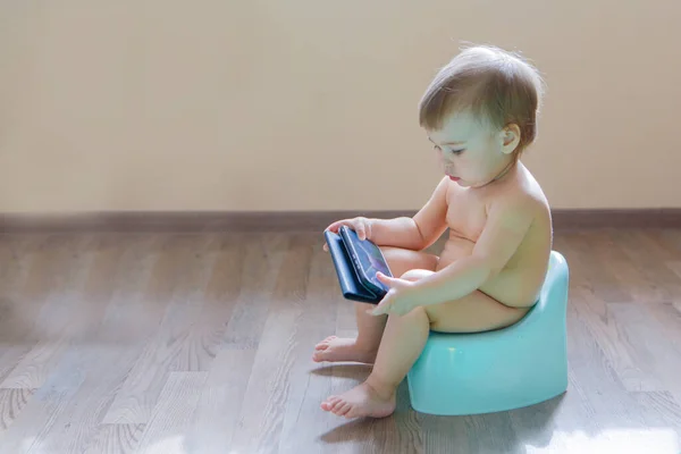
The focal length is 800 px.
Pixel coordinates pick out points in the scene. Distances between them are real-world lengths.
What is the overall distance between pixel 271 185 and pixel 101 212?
1.48 feet

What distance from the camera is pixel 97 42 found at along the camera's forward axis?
78.0 inches

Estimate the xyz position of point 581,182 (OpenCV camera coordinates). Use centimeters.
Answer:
(62, -11, 206)

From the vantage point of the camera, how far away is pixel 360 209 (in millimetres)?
2082

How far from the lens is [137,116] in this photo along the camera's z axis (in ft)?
6.66

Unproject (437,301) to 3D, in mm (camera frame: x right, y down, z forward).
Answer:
(144, 110, 1194)

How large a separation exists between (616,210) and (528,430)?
3.31 ft

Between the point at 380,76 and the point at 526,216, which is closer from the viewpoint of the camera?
the point at 526,216

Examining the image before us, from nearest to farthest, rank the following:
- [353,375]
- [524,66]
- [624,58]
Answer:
[524,66]
[353,375]
[624,58]

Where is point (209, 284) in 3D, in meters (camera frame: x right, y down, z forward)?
(-0.29, 0.13, 1.78)

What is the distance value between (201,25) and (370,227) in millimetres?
848

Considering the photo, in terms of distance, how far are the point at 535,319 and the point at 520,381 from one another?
0.34 ft

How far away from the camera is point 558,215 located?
2.08m

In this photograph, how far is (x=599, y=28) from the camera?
1.94 meters

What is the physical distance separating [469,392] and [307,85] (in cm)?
100

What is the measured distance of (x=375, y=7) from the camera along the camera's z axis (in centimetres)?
193

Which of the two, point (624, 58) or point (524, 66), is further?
point (624, 58)

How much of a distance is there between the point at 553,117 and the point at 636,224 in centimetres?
36

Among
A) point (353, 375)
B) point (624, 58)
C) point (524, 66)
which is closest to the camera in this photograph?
point (524, 66)

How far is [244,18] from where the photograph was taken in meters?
1.95

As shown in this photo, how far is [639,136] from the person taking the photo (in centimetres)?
203

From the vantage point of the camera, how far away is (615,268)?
6.00 feet

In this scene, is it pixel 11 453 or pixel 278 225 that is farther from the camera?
pixel 278 225
